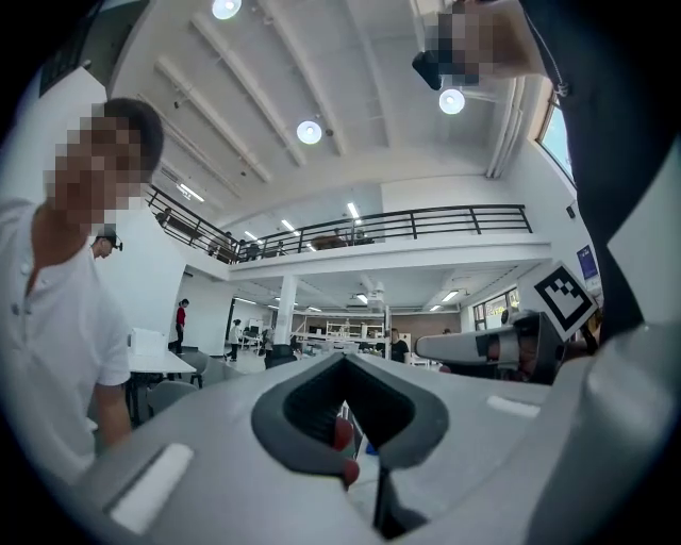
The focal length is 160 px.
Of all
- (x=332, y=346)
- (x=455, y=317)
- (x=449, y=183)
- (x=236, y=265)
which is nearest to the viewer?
(x=332, y=346)

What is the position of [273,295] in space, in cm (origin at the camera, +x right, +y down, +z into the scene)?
(-252.9, 78.9, 563.3)

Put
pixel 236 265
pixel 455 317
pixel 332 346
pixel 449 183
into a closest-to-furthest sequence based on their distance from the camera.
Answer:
pixel 332 346 → pixel 449 183 → pixel 236 265 → pixel 455 317

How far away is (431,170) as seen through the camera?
3.185 metres

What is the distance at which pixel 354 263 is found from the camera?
2.863 meters

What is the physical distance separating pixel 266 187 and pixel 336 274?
4.540 meters

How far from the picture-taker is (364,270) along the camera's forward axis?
9.234 ft

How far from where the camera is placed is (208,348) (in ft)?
12.972

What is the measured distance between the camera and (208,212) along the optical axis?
5701 millimetres

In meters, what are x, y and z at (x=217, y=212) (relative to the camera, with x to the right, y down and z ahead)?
(-5.708, -2.826, 5.995)

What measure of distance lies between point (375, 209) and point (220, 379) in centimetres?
674.6

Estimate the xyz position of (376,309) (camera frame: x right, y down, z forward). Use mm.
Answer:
(570, 600, 2665)

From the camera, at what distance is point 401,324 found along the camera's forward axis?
6.445m

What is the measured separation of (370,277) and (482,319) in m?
4.668

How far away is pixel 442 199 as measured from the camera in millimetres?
2959

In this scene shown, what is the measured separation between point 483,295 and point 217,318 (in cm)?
863.4

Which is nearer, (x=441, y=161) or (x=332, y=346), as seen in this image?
(x=332, y=346)

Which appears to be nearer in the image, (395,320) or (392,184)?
(392,184)

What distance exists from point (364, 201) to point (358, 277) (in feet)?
10.579

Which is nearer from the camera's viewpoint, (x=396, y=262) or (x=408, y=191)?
(x=396, y=262)

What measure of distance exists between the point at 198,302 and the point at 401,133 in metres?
7.385

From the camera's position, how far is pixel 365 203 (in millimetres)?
5602

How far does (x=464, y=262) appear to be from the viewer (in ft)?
7.182
